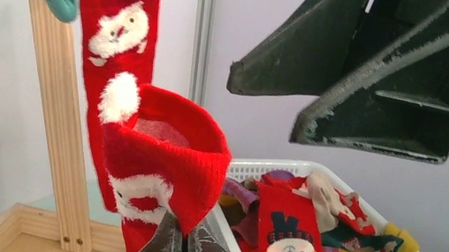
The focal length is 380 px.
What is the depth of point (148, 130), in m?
0.138
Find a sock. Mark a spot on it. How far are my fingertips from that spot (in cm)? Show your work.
Where the fingertips would meet: pixel (187, 216), depth ≈ 14.9 cm
Sock: pixel (166, 154), depth ≈ 11.3 cm
Ahead = object depth - fingertip depth = 11.3 - 14.9 = -3.6 cm
Right of the fingertips ≈ -0.6 cm
Down from the fingertips ≈ -2.3 cm
Total distance = √(ahead² + right² + down²) = √((-3.6)² + (-0.6)² + (-2.3)²) = 4.3 cm
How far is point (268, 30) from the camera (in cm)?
81.7
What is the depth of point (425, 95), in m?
0.165
